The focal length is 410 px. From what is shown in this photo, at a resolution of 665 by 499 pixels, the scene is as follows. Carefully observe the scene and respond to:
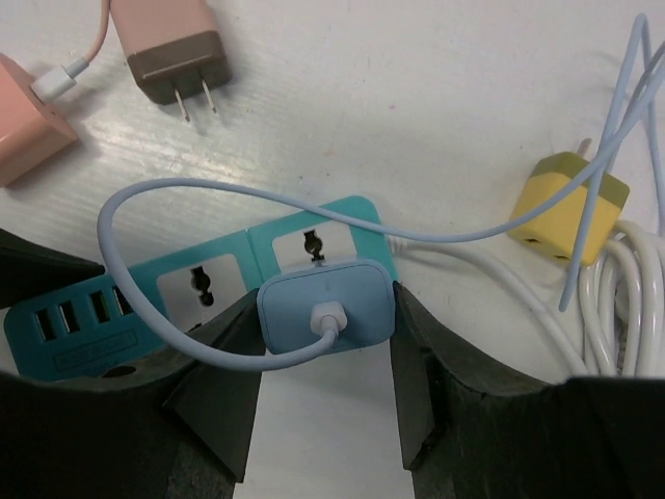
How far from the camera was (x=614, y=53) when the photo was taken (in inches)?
8.32

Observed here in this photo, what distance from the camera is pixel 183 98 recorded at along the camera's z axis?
0.182 metres

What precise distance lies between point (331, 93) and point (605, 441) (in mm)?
185

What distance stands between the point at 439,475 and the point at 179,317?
0.121 meters

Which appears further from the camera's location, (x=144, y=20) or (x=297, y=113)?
(x=297, y=113)

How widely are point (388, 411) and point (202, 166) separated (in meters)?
0.144

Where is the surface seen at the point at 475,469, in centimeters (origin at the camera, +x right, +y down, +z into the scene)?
(1.9, 3.1, 5.7)

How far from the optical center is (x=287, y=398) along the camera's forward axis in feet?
0.625

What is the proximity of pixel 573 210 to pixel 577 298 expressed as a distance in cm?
5.1

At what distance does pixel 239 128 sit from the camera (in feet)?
0.613

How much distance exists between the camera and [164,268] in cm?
16.1

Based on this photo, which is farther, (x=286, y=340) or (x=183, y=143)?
(x=183, y=143)

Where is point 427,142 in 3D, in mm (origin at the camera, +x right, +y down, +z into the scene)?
(42, -51, 198)

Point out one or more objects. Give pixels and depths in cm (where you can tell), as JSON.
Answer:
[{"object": "light blue plug", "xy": [327, 305], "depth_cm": 12.6}, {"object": "brown two-prong plug", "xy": [177, 52], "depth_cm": 16.3}, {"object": "socket", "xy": [312, 245], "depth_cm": 16.4}, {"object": "white cable coil", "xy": [613, 300]}, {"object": "yellow adapter", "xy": [568, 204], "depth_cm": 18.8}, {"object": "pink adapter", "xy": [26, 109], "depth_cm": 15.7}]

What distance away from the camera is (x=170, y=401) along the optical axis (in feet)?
0.216

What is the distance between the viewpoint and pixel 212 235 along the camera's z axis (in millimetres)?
185

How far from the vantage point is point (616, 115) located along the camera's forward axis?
0.676 ft

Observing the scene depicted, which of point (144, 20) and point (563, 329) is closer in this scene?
point (144, 20)
